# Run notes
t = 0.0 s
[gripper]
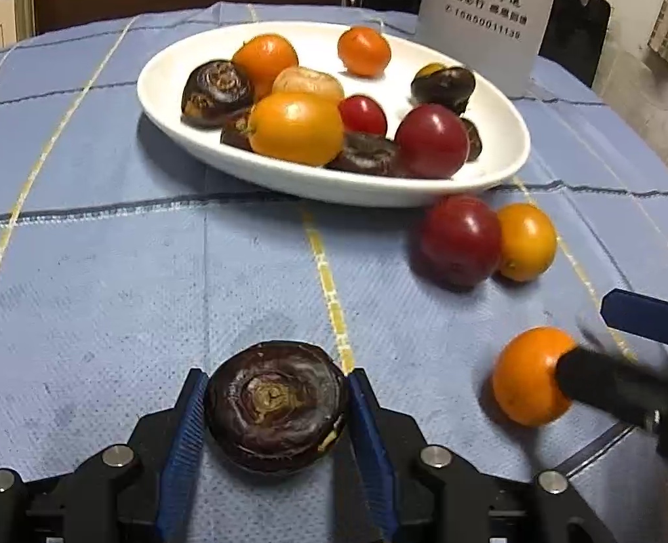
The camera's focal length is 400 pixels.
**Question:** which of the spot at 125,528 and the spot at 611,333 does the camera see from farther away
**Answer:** the spot at 611,333

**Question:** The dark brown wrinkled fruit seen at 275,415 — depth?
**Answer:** about 10.3cm

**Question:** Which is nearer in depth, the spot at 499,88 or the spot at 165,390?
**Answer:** the spot at 165,390

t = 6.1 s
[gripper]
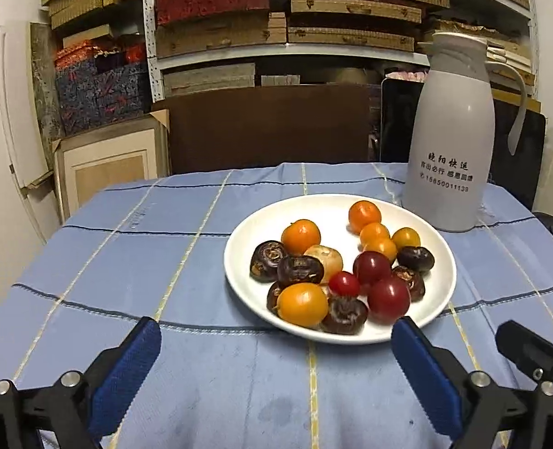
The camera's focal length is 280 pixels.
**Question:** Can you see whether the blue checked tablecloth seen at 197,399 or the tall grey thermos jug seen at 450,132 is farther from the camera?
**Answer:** the tall grey thermos jug

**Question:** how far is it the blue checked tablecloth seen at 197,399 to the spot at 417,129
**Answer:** about 43.8cm

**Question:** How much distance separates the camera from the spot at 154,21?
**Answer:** about 87.5cm

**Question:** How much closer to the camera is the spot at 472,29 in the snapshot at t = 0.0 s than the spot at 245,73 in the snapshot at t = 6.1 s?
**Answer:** 72.6cm

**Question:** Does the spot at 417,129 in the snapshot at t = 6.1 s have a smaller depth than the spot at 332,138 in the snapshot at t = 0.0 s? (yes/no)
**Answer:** no

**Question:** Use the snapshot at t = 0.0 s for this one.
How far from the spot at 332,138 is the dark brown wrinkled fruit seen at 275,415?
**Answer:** about 11.6cm

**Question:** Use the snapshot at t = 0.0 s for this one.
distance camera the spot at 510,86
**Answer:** about 36.6cm

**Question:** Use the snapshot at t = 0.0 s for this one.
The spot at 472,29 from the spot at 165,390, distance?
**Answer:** about 39.5cm

